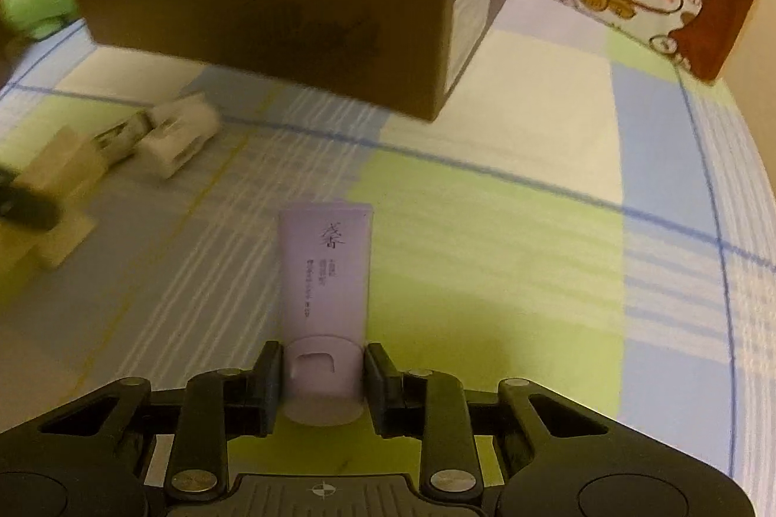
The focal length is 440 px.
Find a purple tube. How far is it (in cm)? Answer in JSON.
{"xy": [322, 357], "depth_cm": 13.0}
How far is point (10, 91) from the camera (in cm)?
33.3
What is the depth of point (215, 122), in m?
0.248
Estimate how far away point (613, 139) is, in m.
0.233
